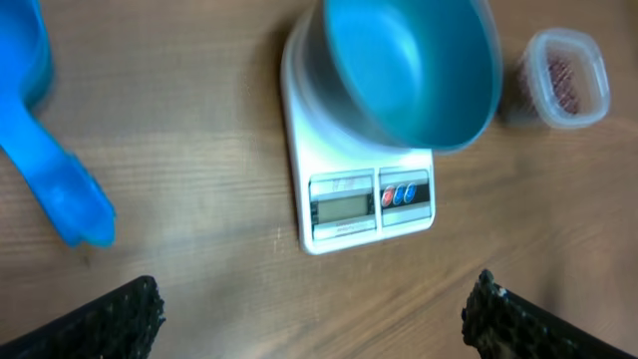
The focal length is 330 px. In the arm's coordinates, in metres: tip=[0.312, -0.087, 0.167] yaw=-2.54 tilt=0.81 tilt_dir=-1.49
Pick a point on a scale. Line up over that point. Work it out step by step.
Scale: pixel (364, 179)
Spot straight below the gripper: (213, 267)
Offset right in the image: about 0.122 m
Offset up in the image: about 0.077 m
Image right, in the arm's axes = (cos(yaw), sin(yaw)) = (cos(-2.54), sin(-2.54)) = (-0.824, -0.566)
Image up, in the arm's axes = (-sin(yaw), cos(yaw)) = (0.566, -0.824)
Move = offset right * image right + offset up * image up = 0.122 * (-0.824, -0.566) + 0.077 * (0.566, -0.824) = (-0.057, -0.132) m
New position = tip + move = (0.312, -0.087) + (-0.057, -0.132) = (0.255, -0.219) m
Length of the move = sqrt((-0.057)^2 + (-0.132)^2) = 0.144 m
Lined up already (within 0.02 m)? 0.144 >= 0.02, so no
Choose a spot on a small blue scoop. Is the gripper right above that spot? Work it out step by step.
Small blue scoop: pixel (70, 194)
Spot straight below the gripper: (213, 267)
Offset right in the image: about -0.084 m
Offset up in the image: about 0.040 m
Image right, in the arm's axes = (cos(yaw), sin(yaw)) = (cos(-2.54), sin(-2.54)) = (-0.824, -0.566)
Image up, in the arm's axes = (-sin(yaw), cos(yaw)) = (0.566, -0.824)
Move = offset right * image right + offset up * image up = -0.084 * (-0.824, -0.566) + 0.040 * (0.566, -0.824) = (0.092, 0.015) m
New position = tip + move = (0.312, -0.087) + (0.092, 0.015) = (0.404, -0.072) m
Length of the move = sqrt(0.092^2 + 0.015^2) = 0.093 m
Lined up (within 0.02 m)? 0.093 >= 0.02, so no
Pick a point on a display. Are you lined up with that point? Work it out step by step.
Display: pixel (342, 208)
Spot straight below the gripper: (213, 267)
Offset right in the image: about 0.101 m
Offset up in the image: about 0.050 m
Image right, in the arm's axes = (cos(yaw), sin(yaw)) = (cos(-2.54), sin(-2.54)) = (-0.824, -0.566)
Image up, in the arm's axes = (-sin(yaw), cos(yaw)) = (0.566, -0.824)
Move = offset right * image right + offset up * image up = 0.101 * (-0.824, -0.566) + 0.050 * (0.566, -0.824) = (-0.055, -0.098) m
New position = tip + move = (0.312, -0.087) + (-0.055, -0.098) = (0.257, -0.185) m
Length of the move = sqrt((-0.055)^2 + (-0.098)^2) = 0.112 m
Lined up (within 0.02 m)? 0.112 >= 0.02, so no
